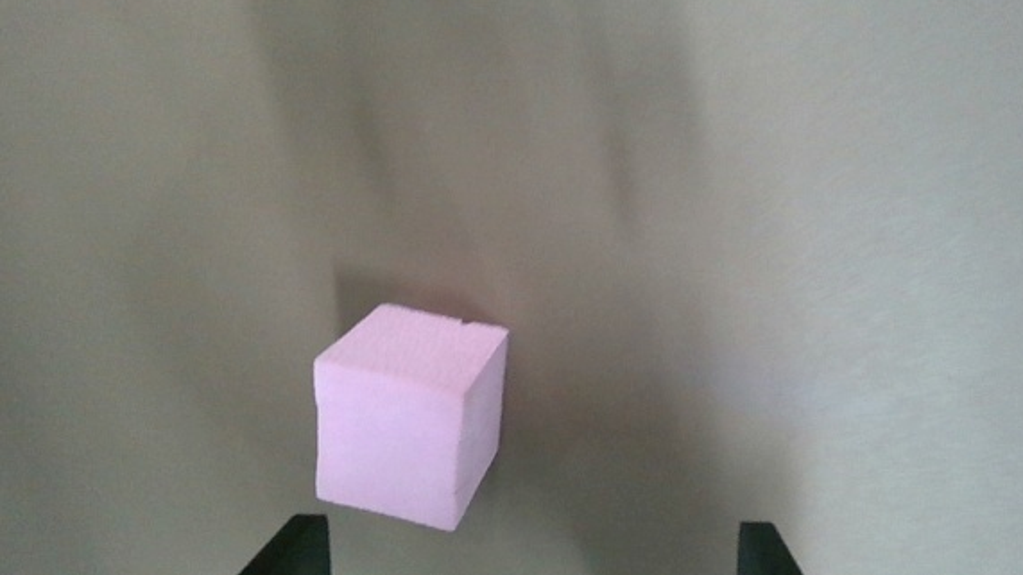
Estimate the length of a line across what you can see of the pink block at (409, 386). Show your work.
True size ≈ 8.0 cm
Opposite edges: (383, 512), (425, 312)
Size in the image = sqrt((425 - 383)^2 + (512 - 312)^2) = 204 px
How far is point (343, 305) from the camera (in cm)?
31.1
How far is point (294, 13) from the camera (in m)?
0.273
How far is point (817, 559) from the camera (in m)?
0.311
